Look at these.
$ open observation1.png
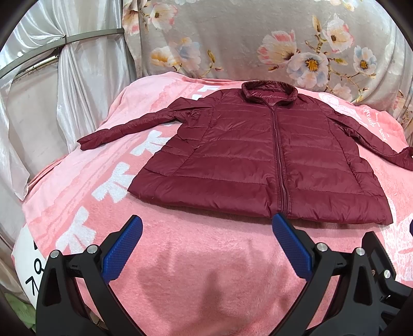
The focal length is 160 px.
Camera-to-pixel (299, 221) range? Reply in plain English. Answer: From where the picture was taken, pixel (299, 221) is about 0.191 meters away.
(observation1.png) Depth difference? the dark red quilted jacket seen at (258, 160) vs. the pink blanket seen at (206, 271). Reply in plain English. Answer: The dark red quilted jacket seen at (258, 160) sits deeper in the scene than the pink blanket seen at (206, 271), by 0.105 meters.
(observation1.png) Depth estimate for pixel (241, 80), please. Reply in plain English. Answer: Measured from the camera, pixel (241, 80) is 0.677 meters away.
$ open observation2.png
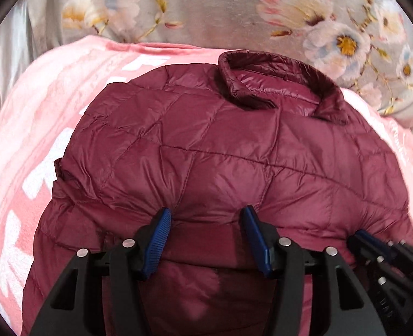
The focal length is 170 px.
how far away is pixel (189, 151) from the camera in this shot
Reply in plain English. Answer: From the lens, pixel (189, 151) is about 0.139 meters away.
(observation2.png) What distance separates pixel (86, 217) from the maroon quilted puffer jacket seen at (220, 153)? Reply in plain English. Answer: The distance from pixel (86, 217) to the maroon quilted puffer jacket seen at (220, 153) is 0.123 meters.
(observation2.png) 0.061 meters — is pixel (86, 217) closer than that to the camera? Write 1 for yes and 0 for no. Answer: 0
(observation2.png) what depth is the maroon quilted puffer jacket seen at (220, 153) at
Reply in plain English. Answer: The maroon quilted puffer jacket seen at (220, 153) is at a depth of 0.138 meters.
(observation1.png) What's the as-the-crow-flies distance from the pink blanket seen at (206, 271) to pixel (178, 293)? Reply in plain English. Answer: The distance of the pink blanket seen at (206, 271) from pixel (178, 293) is about 0.046 meters.
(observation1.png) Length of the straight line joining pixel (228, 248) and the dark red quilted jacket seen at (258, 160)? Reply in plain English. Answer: As the crow flies, pixel (228, 248) to the dark red quilted jacket seen at (258, 160) is 0.157 meters.
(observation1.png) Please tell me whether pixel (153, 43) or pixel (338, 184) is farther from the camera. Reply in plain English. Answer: Checking pixel (153, 43) against pixel (338, 184), the farther from the camera turns out to be pixel (153, 43).
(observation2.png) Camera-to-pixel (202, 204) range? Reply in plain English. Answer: The depth of pixel (202, 204) is 0.120 meters.
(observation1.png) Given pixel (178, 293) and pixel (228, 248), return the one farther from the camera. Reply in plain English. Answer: Of pixel (178, 293) and pixel (228, 248), the one farther from the camera is pixel (228, 248).
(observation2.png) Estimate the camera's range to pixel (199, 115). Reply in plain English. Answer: The range from the camera to pixel (199, 115) is 0.167 meters.
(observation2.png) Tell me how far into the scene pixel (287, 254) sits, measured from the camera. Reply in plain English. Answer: The distance from the camera to pixel (287, 254) is 0.063 meters.
